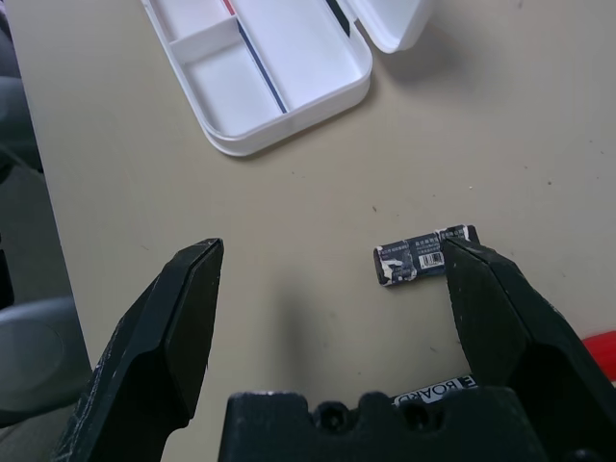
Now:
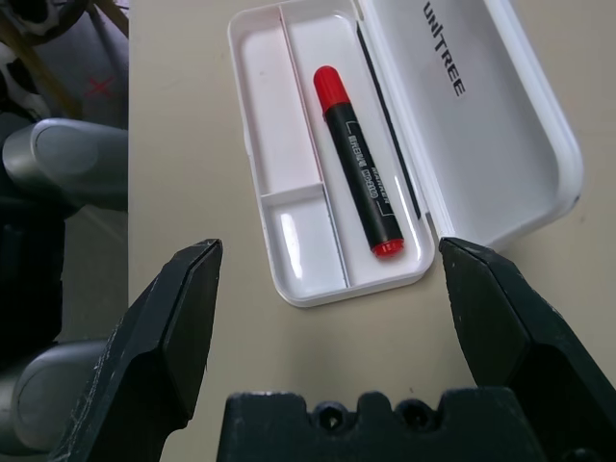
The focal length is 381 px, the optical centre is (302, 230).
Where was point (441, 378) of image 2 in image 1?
[405, 187]
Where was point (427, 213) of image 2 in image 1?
[356, 20]
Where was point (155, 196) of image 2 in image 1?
[54, 80]
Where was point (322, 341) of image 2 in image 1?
[271, 180]
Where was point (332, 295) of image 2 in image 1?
[270, 129]
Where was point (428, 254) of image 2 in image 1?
[365, 61]
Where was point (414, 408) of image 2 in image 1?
on the gripper
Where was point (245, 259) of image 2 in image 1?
[170, 119]
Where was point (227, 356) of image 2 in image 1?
[170, 221]
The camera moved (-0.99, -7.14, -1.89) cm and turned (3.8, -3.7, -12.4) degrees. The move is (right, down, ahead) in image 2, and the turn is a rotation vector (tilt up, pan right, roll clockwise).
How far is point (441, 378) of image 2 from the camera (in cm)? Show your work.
Match in image 1: (405, 187)
Lens distortion: small
With the camera's turn undone = (405, 187) rotated by (-3.8, 3.7, 12.4) degrees = (436, 238)
Shift in y = 238 − 378 = -140 px
Pixels from centre = 238 − 230 = 8 px
Depth = (focal length × move down − pixels from centre × move ahead) / shift = (381 × (-7.14) − 8 × (-1.89)) / (-140) = (-2720.34 − (-15.12)) / (-140) = -2705.22 / (-140) = 19.3 cm
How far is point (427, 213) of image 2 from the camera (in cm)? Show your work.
Match in image 1: (356, 20)
Lens distortion: small
With the camera's turn undone = (356, 20) rotated by (-3.8, 3.7, 12.4) degrees = (420, 67)
Shift in y = 67 − 213 = -146 px
Pixels from centre = 67 − 230 = -163 px
Depth = (focal length × move down − pixels from centre × move ahead) / shift = (381 × (-7.14) − (-163) × (-1.89)) / (-146) = (-2720.34 − 308.07) / (-146) = -3028.41 / (-146) = 20.7 cm
